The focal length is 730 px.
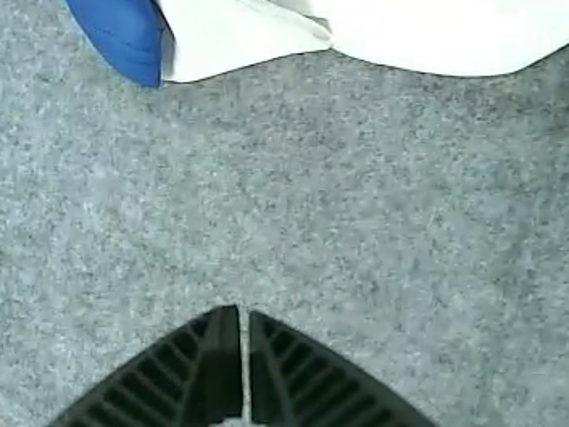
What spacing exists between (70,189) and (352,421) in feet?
0.80

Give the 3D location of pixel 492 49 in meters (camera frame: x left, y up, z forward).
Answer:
(-0.066, 0.052, 0.229)

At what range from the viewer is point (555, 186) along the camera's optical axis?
0.808 ft

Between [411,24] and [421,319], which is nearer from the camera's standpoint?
[411,24]

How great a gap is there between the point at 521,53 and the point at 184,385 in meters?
0.16

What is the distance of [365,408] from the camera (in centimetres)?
10.4

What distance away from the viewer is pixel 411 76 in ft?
0.87

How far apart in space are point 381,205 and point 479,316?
0.172 feet

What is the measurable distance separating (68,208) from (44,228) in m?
0.01

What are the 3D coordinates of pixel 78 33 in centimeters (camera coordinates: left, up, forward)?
(9.0, 7.9, 31.8)

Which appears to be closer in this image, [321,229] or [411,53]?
[411,53]

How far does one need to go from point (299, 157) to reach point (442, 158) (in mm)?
55

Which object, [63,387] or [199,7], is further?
[63,387]

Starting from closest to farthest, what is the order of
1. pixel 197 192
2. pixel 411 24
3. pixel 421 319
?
pixel 411 24 < pixel 421 319 < pixel 197 192

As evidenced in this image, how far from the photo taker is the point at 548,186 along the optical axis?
0.811 ft

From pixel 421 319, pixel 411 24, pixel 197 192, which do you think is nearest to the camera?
pixel 411 24

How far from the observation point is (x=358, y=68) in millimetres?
271

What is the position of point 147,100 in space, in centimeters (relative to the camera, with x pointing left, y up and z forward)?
(5.8, 4.7, 30.5)

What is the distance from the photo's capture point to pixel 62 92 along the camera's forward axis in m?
0.32

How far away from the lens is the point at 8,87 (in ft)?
1.09

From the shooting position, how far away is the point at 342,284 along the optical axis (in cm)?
27.4

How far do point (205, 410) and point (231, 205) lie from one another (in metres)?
0.17

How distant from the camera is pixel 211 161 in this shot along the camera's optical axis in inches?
11.56
